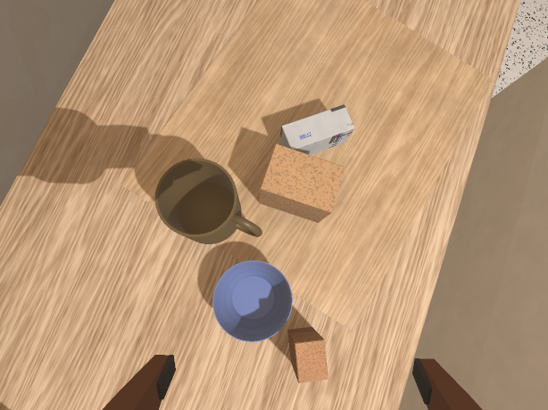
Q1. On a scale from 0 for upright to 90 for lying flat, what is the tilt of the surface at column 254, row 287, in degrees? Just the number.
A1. 90

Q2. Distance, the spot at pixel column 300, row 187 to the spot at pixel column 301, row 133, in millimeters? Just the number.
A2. 90

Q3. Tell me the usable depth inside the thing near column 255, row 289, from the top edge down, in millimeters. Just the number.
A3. 46

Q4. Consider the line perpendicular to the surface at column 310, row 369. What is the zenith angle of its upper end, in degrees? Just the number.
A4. 0

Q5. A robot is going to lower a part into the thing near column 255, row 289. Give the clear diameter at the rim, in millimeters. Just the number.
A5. 95

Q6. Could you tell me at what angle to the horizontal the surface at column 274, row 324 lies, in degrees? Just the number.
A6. 69

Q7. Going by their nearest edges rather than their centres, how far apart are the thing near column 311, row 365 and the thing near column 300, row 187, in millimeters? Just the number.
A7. 143

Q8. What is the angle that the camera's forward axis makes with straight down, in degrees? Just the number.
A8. 11

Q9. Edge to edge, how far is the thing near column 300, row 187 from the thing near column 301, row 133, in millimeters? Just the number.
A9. 11

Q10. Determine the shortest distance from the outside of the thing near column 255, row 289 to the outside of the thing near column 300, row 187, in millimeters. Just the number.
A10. 78

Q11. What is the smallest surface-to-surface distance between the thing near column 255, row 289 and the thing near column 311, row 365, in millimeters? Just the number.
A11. 15

